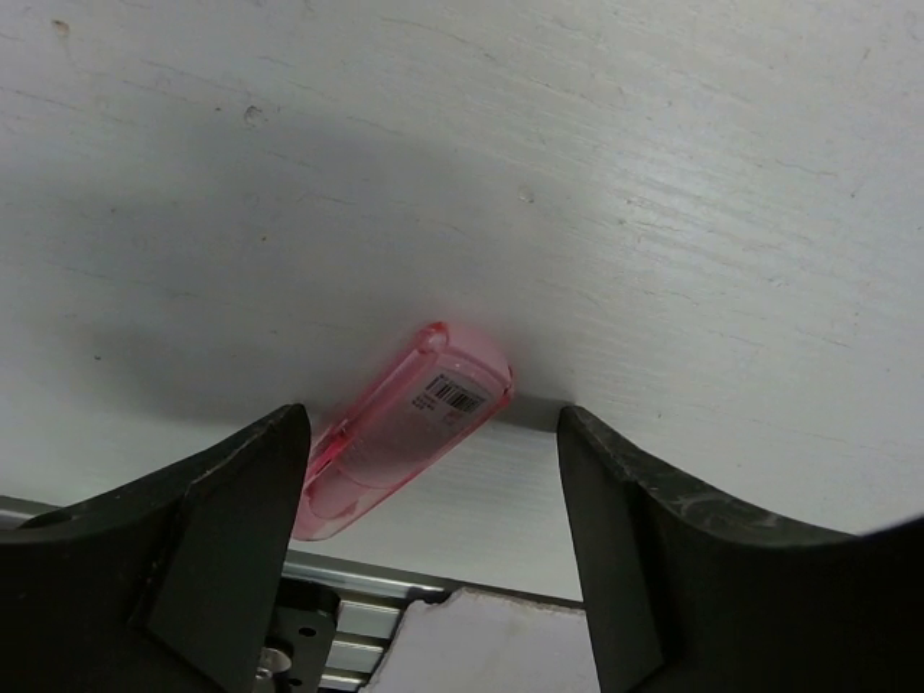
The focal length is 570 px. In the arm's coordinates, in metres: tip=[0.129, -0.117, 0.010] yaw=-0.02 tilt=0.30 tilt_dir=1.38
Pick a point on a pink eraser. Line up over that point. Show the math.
Pink eraser: pixel (448, 383)
Spot straight below the gripper: (430, 415)
Error right in the image ≈ 0.005 m
Error up in the image ≈ 0.022 m
Image right, in the arm's axes = (cos(yaw), sin(yaw)) = (cos(-0.02), sin(-0.02)) = (1.000, -0.020)
Image up, in the arm's axes = (-sin(yaw), cos(yaw)) = (0.020, 1.000)
Move = error right × image right + error up × image up = 0.005 × (1.000, -0.020) + 0.022 × (0.020, 1.000) = (0.005, 0.022) m
Target = tip + move = (0.129, -0.117) + (0.005, 0.022) = (0.134, -0.095) m
Length of the move = √(0.005² + 0.022²) = 0.023 m
Already lined up (within 0.02 m)? 0.023 ≥ 0.02, so no
